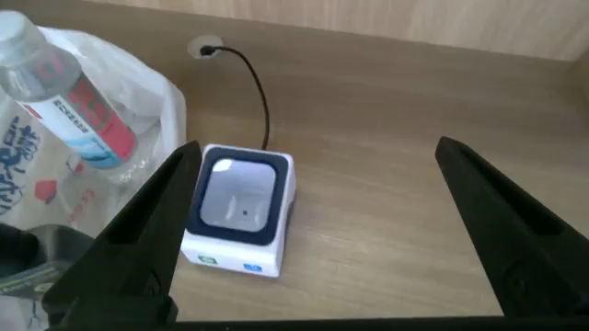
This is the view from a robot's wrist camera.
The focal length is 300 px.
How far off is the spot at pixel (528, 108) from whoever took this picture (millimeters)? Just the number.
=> 439
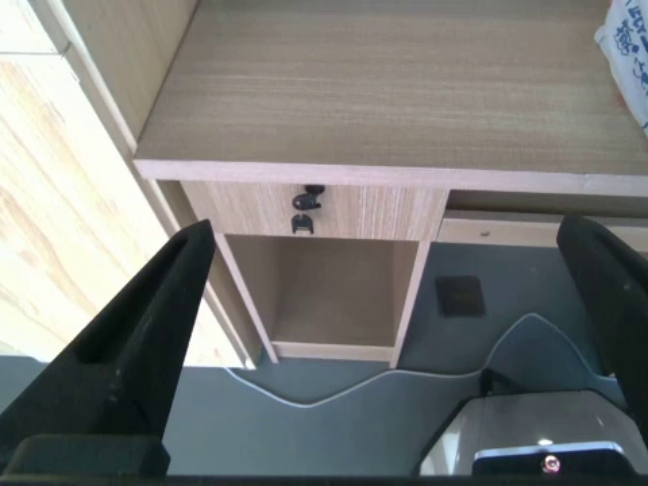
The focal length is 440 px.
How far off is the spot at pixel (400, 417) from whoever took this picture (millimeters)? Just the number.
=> 958
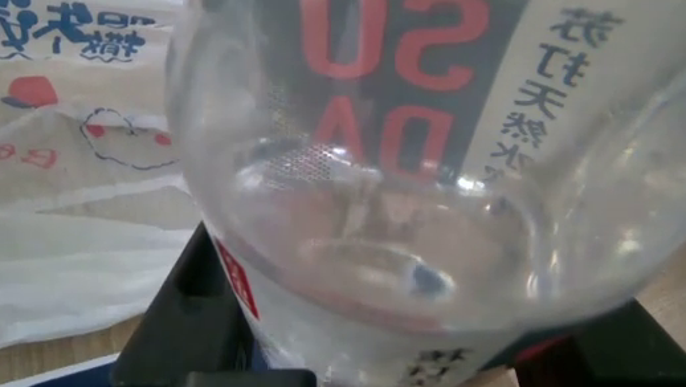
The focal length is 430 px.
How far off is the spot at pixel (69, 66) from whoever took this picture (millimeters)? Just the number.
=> 264
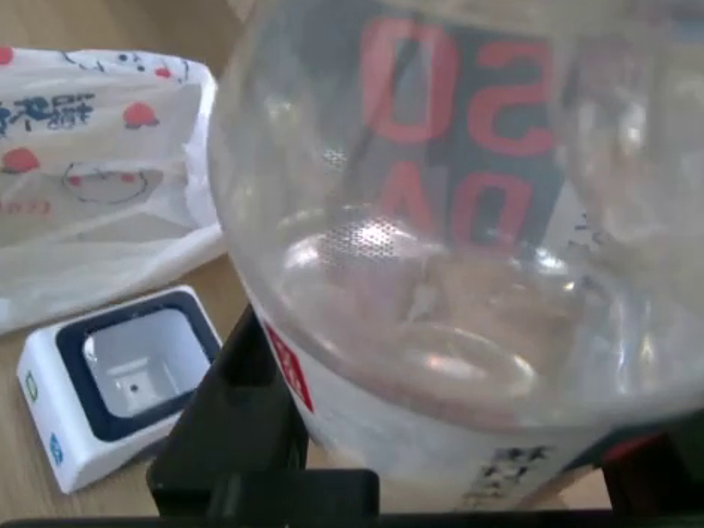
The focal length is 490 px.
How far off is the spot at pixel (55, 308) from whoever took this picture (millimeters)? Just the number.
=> 364
